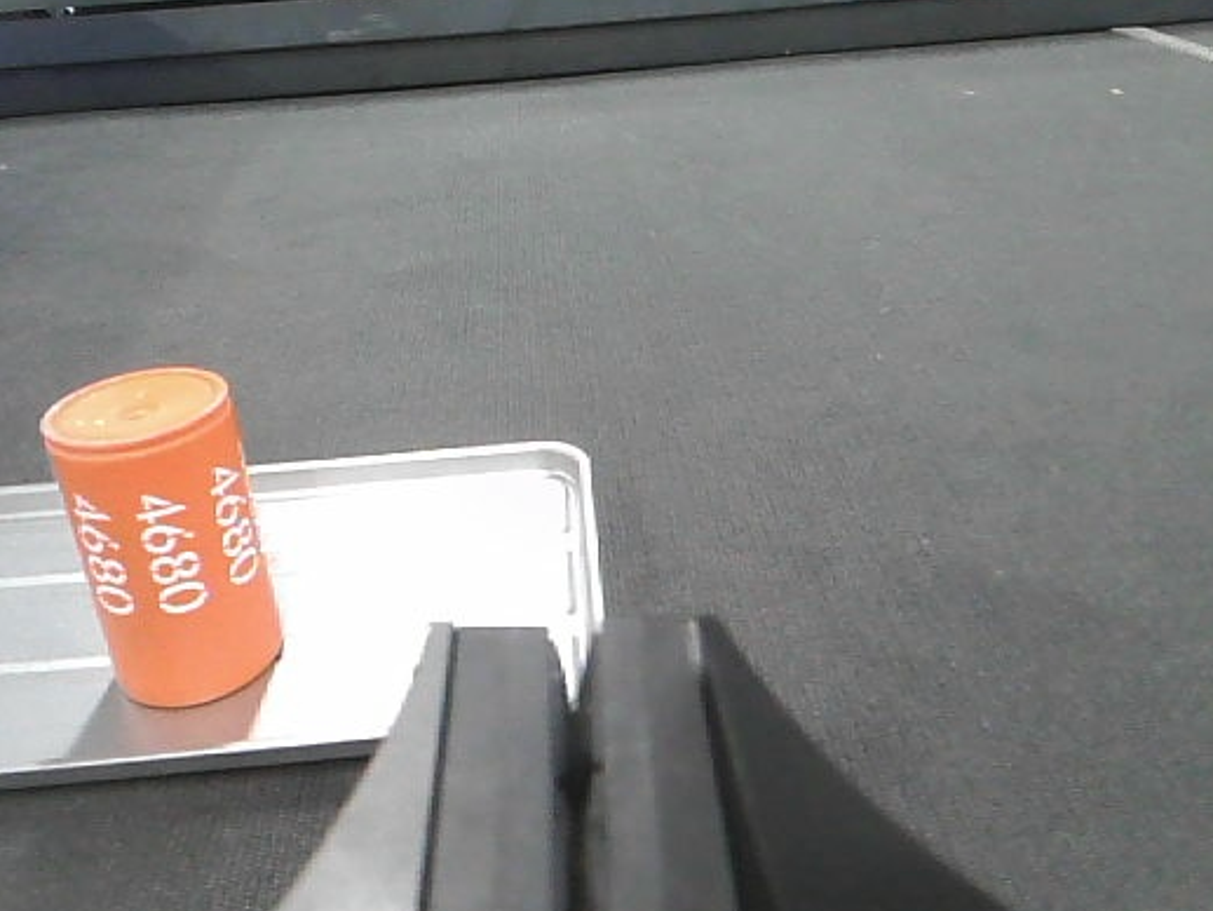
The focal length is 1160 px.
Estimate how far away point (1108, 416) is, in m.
0.425
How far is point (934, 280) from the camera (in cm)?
55.0
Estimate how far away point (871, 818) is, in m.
0.091
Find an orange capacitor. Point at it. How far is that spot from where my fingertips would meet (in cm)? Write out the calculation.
Where the fingertips would meet: pixel (562, 672), depth ≈ 12.0 cm
Orange capacitor: pixel (146, 444), depth ≈ 28.7 cm
Ahead = object depth − fingertip depth = 28.7 − 12.0 = 16.7 cm
Right of the fingertips ≈ -10.2 cm
Down from the fingertips ≈ -1.5 cm
Distance = √(ahead² + right² + down²) = √(16.7² + (-10.2)² + (-1.5)²) = 19.6 cm
